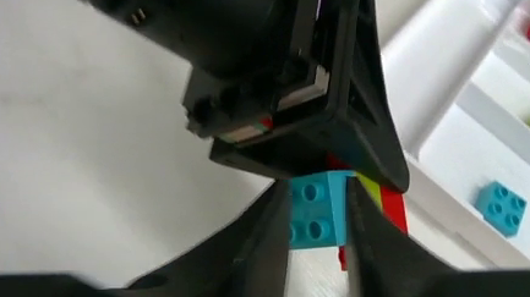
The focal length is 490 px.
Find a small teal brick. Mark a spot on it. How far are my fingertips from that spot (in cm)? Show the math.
Where the fingertips would meet: at (317, 189), depth ≈ 14.9 cm
Small teal brick: at (501, 208), depth ≈ 36.7 cm
Forward = object depth - fingertip depth = 36.7 - 14.9 = 21.8 cm
Right of the fingertips ≈ 13.2 cm
Down from the fingertips ≈ 4.3 cm
Total distance = √(forward² + right² + down²) = √(21.8² + 13.2² + 4.3²) = 25.8 cm
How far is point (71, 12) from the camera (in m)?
0.36
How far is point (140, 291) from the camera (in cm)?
6.8
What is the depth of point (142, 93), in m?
0.35
